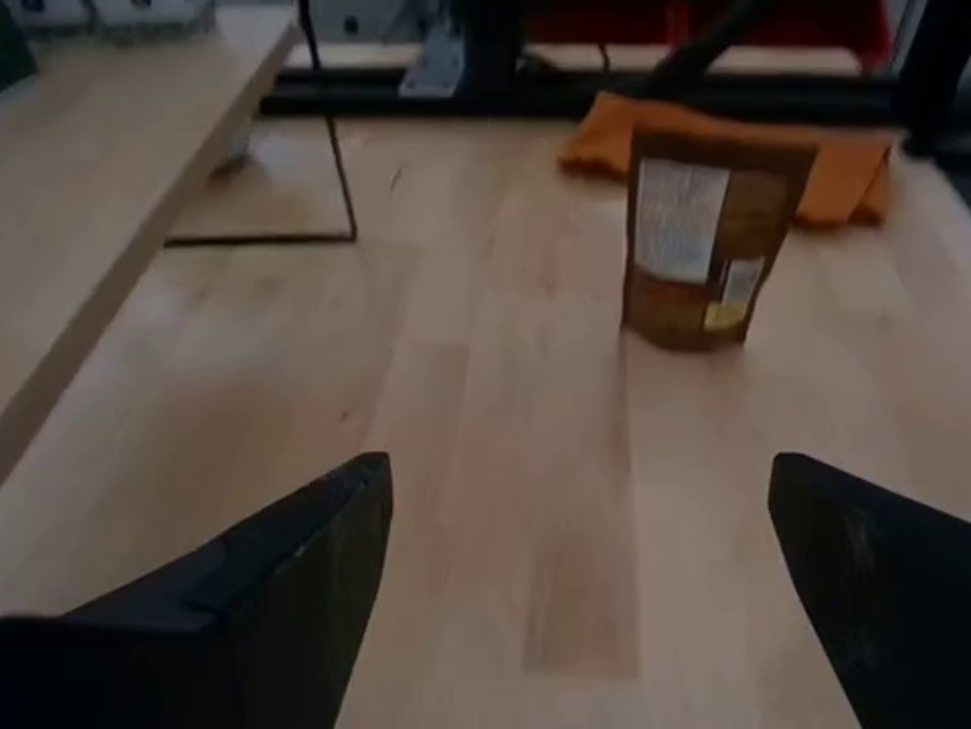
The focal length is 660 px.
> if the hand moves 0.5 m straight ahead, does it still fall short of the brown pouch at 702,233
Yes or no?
No
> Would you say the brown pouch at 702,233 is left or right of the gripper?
Right
